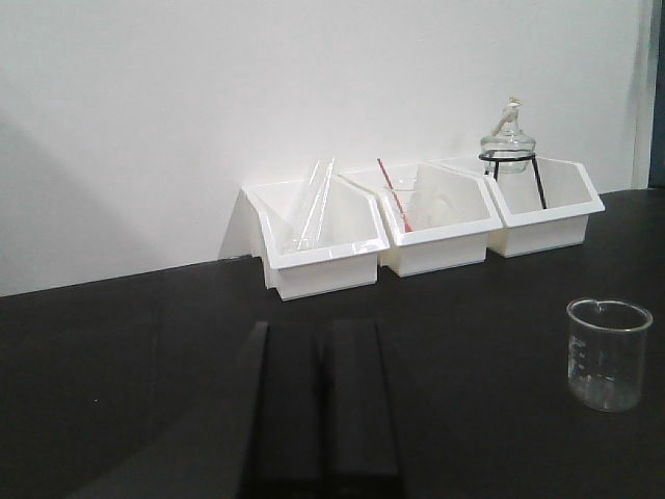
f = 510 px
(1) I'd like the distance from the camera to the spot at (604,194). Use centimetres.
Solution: Approximately 98 centimetres.
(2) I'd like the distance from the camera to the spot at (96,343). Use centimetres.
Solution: Approximately 58 centimetres.
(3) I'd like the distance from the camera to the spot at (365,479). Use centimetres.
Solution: Approximately 7 centimetres.
